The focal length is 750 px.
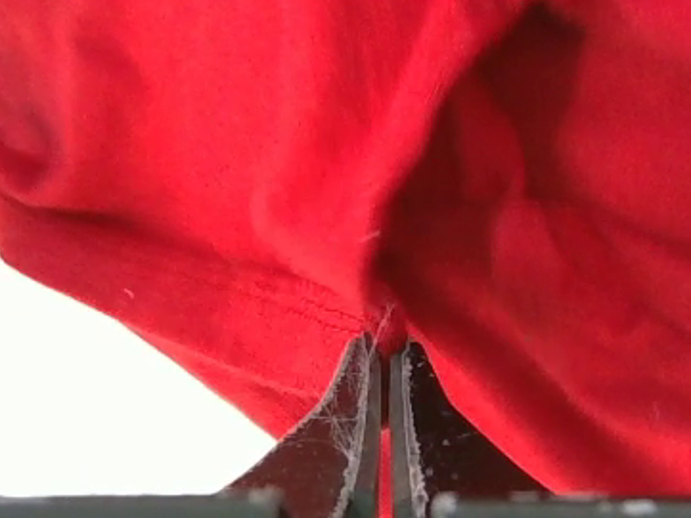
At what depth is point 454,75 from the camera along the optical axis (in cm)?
14.0

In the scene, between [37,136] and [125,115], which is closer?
[125,115]

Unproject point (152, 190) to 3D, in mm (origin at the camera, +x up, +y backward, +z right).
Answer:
(19, -206, -52)

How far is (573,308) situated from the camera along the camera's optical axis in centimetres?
14.8

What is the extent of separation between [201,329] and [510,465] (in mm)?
131

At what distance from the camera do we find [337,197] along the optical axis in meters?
0.16

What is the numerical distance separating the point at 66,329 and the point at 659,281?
8.87 inches

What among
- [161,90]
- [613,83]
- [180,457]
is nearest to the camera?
[613,83]

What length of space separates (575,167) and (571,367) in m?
0.04

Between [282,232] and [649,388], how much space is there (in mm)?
85

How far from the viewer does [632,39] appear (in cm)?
12.9

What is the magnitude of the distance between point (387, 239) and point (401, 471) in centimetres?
8.6

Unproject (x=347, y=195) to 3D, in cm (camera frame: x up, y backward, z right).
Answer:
(1.3, -15.9, 0.1)

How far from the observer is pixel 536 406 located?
6.20 inches

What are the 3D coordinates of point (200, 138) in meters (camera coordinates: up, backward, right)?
(0.030, -0.189, -0.036)

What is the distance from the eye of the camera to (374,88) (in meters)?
0.15

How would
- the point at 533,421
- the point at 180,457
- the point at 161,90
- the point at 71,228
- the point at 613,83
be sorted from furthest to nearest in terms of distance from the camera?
the point at 180,457, the point at 71,228, the point at 161,90, the point at 533,421, the point at 613,83

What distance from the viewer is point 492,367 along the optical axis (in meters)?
0.16

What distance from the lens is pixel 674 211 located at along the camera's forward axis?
135 mm

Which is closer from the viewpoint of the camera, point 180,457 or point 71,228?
point 71,228

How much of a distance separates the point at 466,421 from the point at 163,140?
127 millimetres

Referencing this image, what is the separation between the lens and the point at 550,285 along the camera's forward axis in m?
0.15
